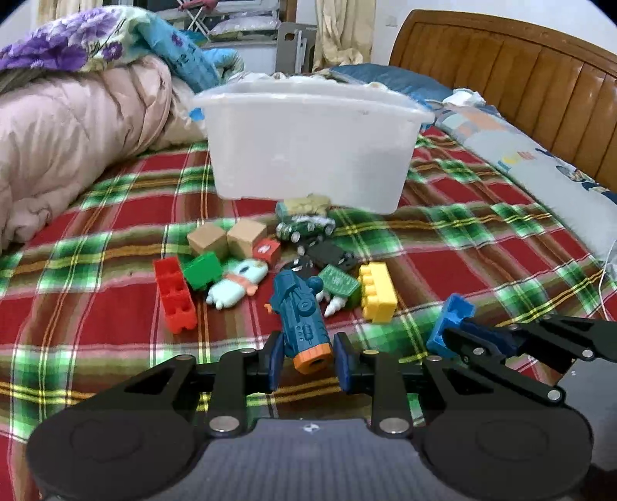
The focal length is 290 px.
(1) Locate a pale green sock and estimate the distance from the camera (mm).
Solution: no pale green sock in this image
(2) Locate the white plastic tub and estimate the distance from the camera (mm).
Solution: (x=308, y=150), 294mm
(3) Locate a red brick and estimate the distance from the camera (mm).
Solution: (x=173, y=295), 202mm
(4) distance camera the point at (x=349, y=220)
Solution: approx. 326mm
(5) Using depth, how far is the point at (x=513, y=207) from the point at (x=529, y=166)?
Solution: approx. 201mm
